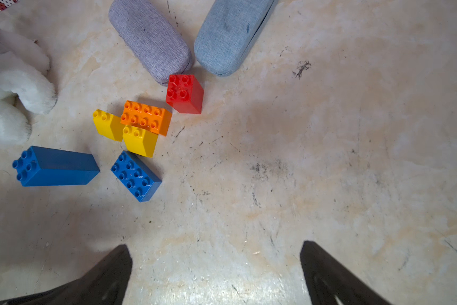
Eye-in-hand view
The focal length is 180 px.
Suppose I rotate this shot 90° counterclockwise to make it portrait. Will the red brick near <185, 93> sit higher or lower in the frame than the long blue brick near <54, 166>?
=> higher
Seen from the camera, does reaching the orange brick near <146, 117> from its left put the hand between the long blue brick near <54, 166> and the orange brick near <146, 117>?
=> yes
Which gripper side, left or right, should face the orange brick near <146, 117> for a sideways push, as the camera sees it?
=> left
